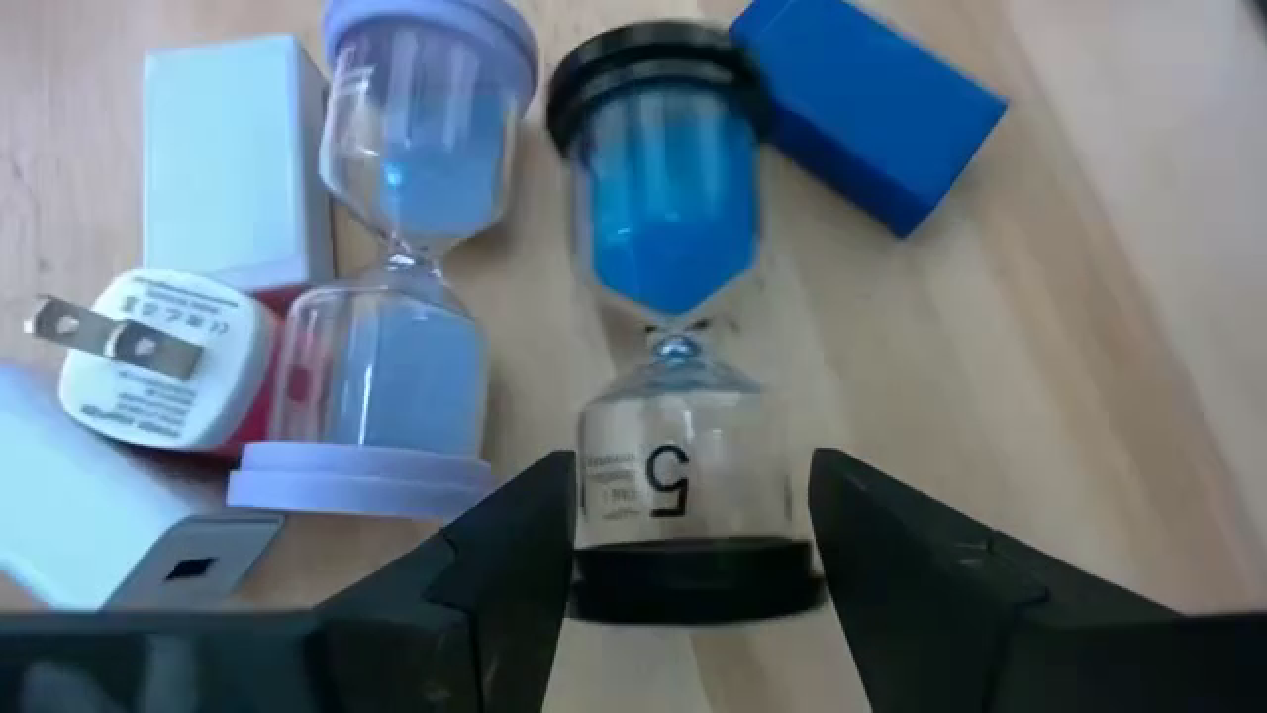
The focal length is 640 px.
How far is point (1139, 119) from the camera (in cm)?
15.6
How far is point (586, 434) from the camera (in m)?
0.106
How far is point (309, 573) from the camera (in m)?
0.128
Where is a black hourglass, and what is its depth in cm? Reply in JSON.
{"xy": [674, 357], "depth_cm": 11.3}
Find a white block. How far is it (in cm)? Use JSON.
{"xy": [234, 159], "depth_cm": 13.3}
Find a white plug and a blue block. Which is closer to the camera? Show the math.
White plug: pixel (149, 367), depth ≈ 10.3 cm
Blue block: pixel (862, 107), depth ≈ 14.0 cm
Depths: 10.3 < 14.0
Answer: white plug
